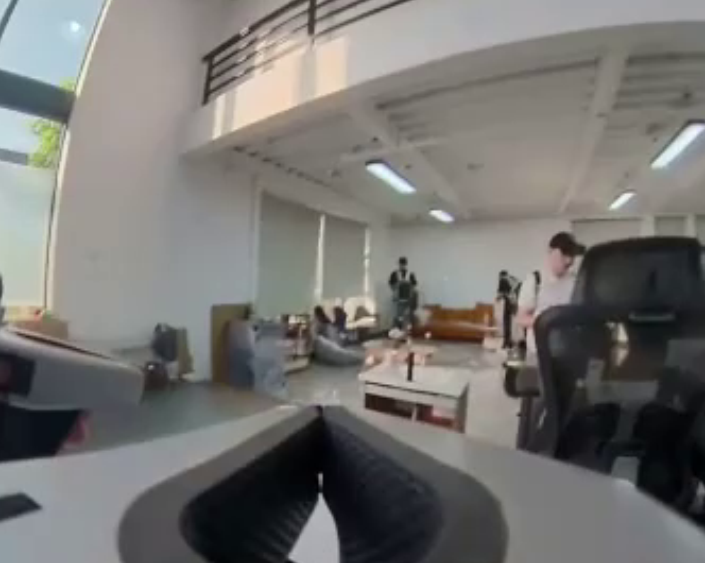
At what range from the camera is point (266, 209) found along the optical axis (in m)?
4.352

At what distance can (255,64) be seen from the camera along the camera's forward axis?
106.70 inches

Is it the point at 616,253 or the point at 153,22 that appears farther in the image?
the point at 153,22

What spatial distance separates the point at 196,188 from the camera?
3.276m

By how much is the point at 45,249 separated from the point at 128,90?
1.766 m

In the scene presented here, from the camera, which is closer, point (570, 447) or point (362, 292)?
point (570, 447)

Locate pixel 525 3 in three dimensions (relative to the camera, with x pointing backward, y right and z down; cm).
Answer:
(-132.7, 104.6, -156.8)

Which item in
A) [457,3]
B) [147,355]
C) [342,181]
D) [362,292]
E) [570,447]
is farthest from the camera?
[362,292]

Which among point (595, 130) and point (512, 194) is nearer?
point (595, 130)

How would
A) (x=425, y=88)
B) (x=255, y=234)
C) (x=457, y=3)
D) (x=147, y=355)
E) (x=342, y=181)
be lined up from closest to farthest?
1. (x=457, y=3)
2. (x=425, y=88)
3. (x=147, y=355)
4. (x=255, y=234)
5. (x=342, y=181)

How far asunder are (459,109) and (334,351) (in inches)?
150.58

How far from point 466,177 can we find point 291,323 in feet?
11.466

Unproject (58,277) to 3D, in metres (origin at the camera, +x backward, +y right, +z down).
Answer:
(-2.139, -2.550, 0.028)

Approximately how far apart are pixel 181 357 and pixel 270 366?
1058 millimetres

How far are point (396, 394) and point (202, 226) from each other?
111.30 inches

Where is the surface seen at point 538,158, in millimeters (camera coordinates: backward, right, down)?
(-3618, 2413, -1523)

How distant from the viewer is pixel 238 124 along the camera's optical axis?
2.549 meters

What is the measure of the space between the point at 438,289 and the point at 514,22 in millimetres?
5350

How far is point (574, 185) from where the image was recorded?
4107 mm

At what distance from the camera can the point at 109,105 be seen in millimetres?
2284

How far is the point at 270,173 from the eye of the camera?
13.902 ft

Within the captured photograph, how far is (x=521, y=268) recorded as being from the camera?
223.37 inches

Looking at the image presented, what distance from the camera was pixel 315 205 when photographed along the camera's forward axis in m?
5.109
